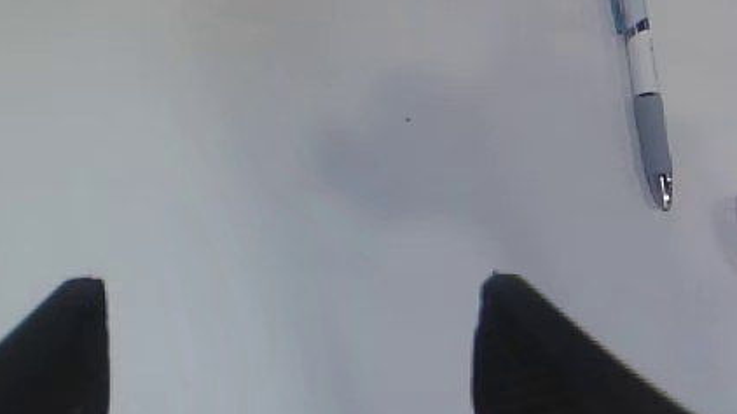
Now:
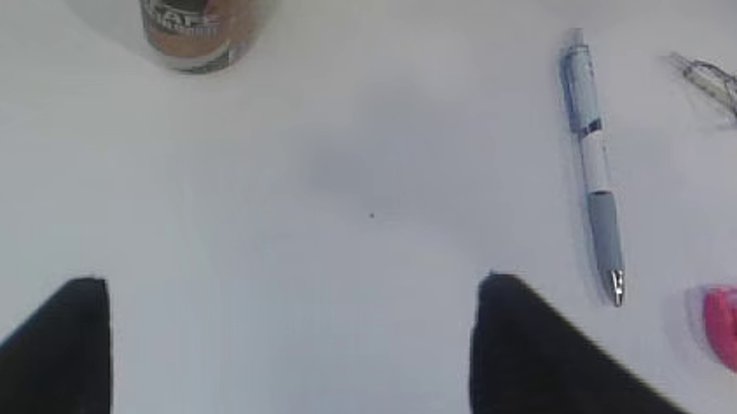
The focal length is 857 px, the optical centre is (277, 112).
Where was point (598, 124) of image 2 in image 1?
[645, 24]
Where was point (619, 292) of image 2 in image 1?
[666, 197]
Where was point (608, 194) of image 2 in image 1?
[655, 96]
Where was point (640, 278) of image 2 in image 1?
[686, 185]
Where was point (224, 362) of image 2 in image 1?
[256, 264]
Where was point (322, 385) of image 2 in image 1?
[357, 287]
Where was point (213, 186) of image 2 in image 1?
[243, 89]
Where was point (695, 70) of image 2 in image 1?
out of view
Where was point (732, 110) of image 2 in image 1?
out of view
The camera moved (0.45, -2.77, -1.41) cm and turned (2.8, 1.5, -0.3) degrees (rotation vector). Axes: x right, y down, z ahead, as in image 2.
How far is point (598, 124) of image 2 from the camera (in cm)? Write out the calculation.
Match in image 1: (645, 24)
Lens distortion: small
Without the rotation = (645, 24) rotated by (-2.8, -1.5, 0.3) degrees = (618, 69)
Parallax in y = 69 - 124 = -55 px
Pixels from centre = 69 - 112 = -43 px
Depth = (focal length · move down - pixels from centre · move ahead) / parallax = (857 · (-2.77) - (-43) · (-1.41)) / (-55) = (-2373.89 - 60.63) / (-55) = -2434.52 / (-55) = 44.3 cm
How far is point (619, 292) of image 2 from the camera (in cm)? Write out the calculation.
Match in image 1: (666, 197)
Lens distortion: small
Without the rotation = (666, 197) rotated by (-2.8, -1.5, 0.3) degrees = (641, 240)
Parallax in y = 240 - 292 = -52 px
Pixels from centre = 240 - 112 = 128 px
Depth = (focal length · move down - pixels from centre · move ahead) / parallax = (857 · (-2.77) - 128 · (-1.41)) / (-52) = (-2373.89 - (-180.48)) / (-52) = -2193.41 / (-52) = 42.2 cm
